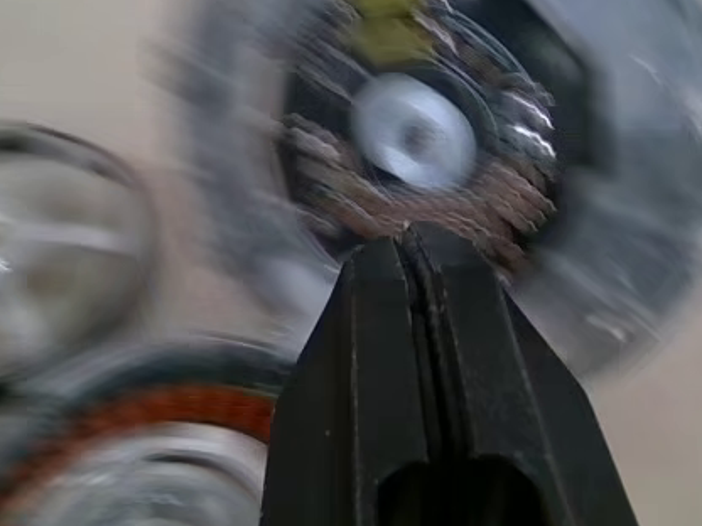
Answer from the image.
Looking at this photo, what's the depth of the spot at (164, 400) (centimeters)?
12.8 cm.
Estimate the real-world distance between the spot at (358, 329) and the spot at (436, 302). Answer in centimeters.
1.0 cm.
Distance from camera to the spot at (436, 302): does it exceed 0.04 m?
Yes.
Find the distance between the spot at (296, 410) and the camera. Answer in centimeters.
6.6 cm.
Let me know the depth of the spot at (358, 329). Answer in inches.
2.7 in.
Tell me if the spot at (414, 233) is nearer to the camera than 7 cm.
No.
